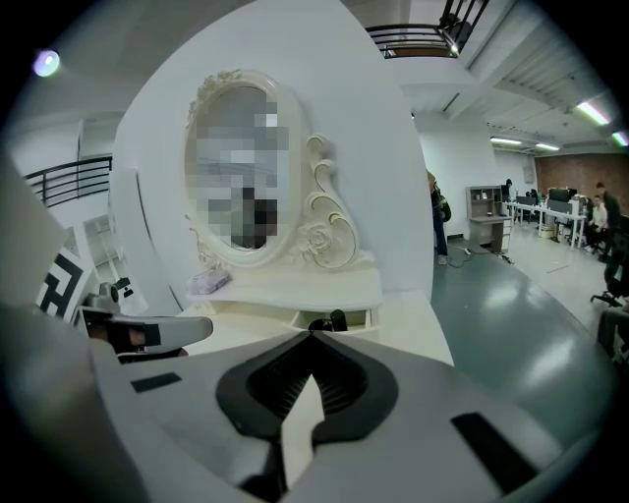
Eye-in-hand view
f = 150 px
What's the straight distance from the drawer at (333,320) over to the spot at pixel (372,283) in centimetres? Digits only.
11.4
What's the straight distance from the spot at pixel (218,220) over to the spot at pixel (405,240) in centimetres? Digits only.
61.8
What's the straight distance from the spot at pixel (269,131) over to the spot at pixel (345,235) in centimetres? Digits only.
35.5
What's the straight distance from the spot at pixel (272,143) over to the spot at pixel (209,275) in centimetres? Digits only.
47.3
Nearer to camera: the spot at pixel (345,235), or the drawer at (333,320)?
drawer at (333,320)
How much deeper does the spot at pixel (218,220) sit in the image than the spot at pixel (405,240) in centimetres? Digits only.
18.2
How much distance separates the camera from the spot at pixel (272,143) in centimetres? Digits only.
33.8
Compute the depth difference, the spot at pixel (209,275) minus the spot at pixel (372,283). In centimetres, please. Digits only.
18.1
